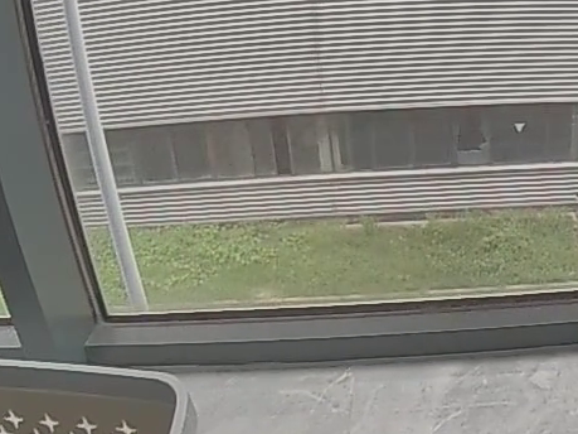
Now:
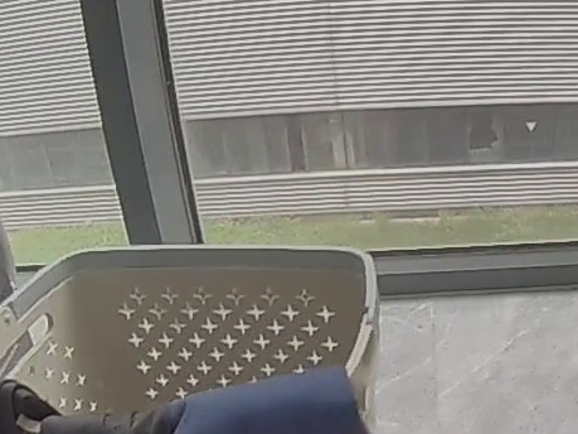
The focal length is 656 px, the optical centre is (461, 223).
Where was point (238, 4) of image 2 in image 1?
[119, 30]
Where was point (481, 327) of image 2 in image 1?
[407, 406]
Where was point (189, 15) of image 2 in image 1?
[66, 45]
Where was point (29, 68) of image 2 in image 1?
out of view
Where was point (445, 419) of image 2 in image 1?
out of view
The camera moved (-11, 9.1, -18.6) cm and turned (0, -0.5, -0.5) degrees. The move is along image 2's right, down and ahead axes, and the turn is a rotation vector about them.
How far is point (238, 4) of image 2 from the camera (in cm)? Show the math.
In image 1: (119, 30)
Lens distortion: too large to triangulate
Estimated depth ≈ 107.8 cm
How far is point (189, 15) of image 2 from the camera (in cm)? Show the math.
In image 1: (66, 45)
Lens distortion: too large to triangulate
Estimated depth ≈ 107.8 cm
